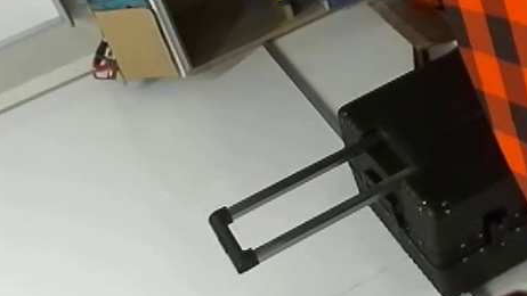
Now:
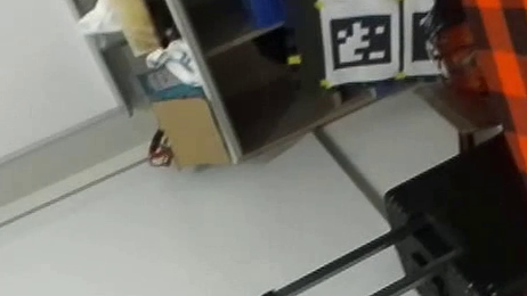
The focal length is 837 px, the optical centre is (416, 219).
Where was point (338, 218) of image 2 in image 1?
[290, 134]
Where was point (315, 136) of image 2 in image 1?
[266, 49]
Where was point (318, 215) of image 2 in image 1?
[270, 132]
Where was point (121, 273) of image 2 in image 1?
[68, 190]
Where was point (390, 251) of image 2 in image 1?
[344, 167]
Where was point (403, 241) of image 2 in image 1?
[356, 158]
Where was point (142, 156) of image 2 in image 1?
[86, 69]
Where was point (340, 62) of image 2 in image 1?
out of view
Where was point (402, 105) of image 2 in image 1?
[355, 18]
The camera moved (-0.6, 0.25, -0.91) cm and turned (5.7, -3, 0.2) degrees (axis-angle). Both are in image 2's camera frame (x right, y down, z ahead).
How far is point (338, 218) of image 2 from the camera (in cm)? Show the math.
Same point in image 1: (290, 134)
Lens distortion: small
Corrected for the turn = (290, 134) rotated by (-5.7, 3, -0.2) degrees = (335, 218)
Disparity in x = 335 − 338 = -3 px, too small to triangulate
Estimated depth ≈ 255.9 cm
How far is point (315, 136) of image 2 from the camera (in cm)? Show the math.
Same point in image 1: (266, 49)
Lens distortion: small
Corrected for the turn = (266, 49) rotated by (-5.7, 3, -0.2) degrees = (312, 136)
Disparity in x = 312 − 315 = -3 px, too small to triangulate
Estimated depth ≈ 288.4 cm
